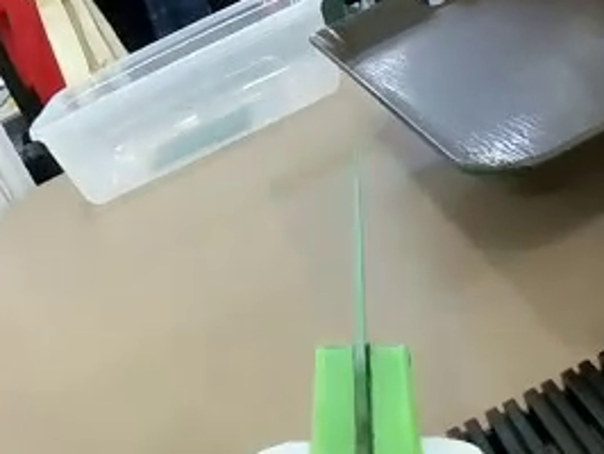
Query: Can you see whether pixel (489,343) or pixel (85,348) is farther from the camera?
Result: pixel (85,348)
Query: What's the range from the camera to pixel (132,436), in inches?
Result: 16.5
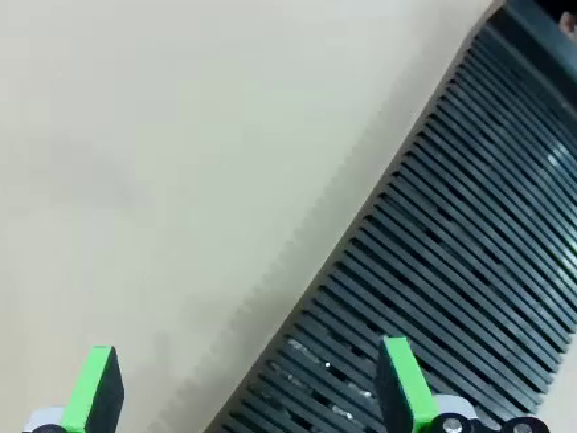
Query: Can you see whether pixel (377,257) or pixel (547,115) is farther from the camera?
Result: pixel (547,115)
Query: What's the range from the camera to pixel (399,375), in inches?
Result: 4.6
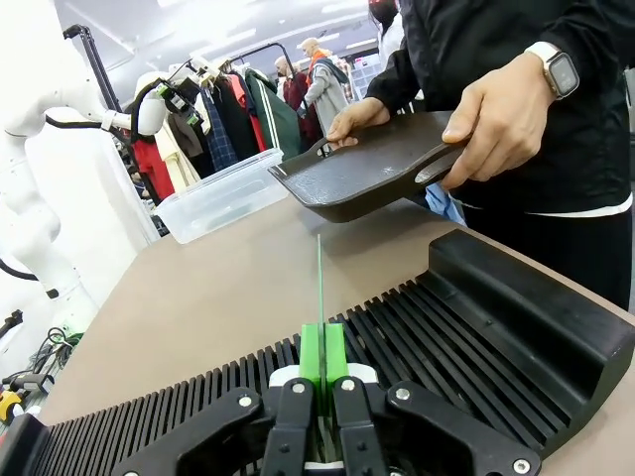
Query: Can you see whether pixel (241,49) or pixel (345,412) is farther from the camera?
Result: pixel (241,49)
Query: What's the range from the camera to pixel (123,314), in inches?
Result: 21.3
